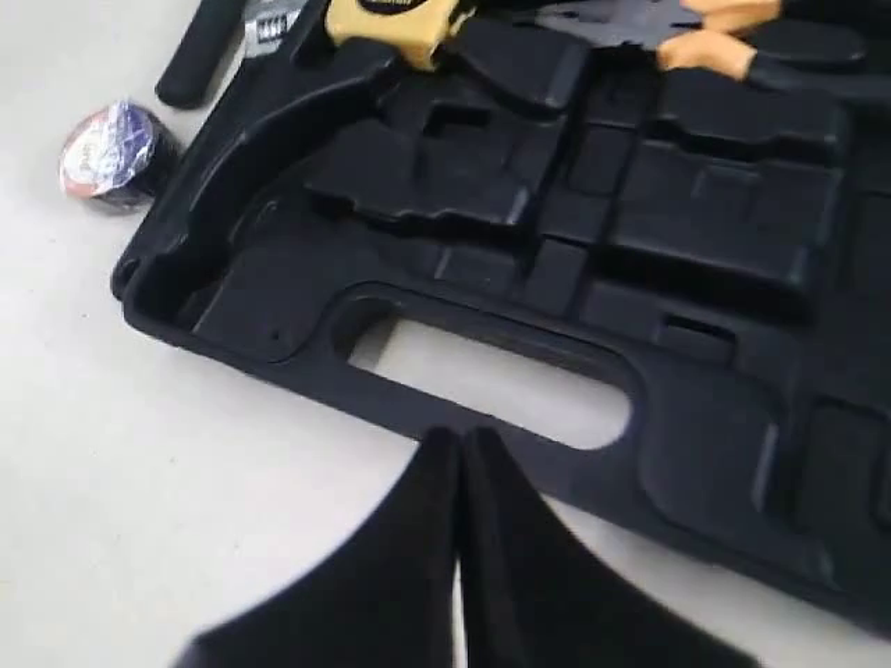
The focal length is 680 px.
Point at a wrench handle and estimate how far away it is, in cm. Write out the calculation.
Location: (202, 57)
Edges: (181, 39), (222, 61)
Apparent span = sqrt((222 - 181)**2 + (61 - 39)**2) = 47 px
Actual span ~ 2.4 cm
Depth = focal length * actual span / apparent span = 680 * 2.4 / 47 = 34.7 cm
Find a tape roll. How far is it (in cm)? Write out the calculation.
Location: (113, 155)
Edges: (97, 202), (144, 108)
Apparent span = sqrt((144 - 97)**2 + (202 - 108)**2) = 105 px
Actual span ~ 4.9 cm
Depth = focal length * actual span / apparent span = 680 * 4.9 / 105 = 31.7 cm
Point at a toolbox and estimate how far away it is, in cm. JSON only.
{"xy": [696, 209], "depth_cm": 21.0}
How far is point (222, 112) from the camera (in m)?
0.31
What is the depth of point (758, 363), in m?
0.19
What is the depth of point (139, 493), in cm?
24.5
